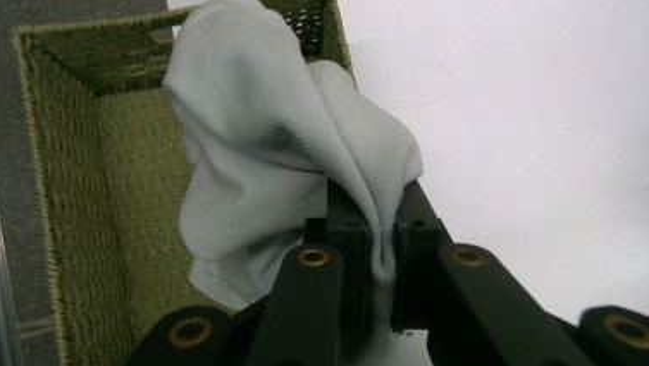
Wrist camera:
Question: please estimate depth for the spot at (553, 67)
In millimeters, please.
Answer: 460 mm

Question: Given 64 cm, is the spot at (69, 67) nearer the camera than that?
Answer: yes

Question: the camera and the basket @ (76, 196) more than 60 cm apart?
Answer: no

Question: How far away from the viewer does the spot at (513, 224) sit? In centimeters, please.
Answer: 43.3 cm

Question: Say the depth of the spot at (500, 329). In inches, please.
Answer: 2.1 in

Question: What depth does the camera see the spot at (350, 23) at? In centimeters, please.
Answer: 44.2 cm

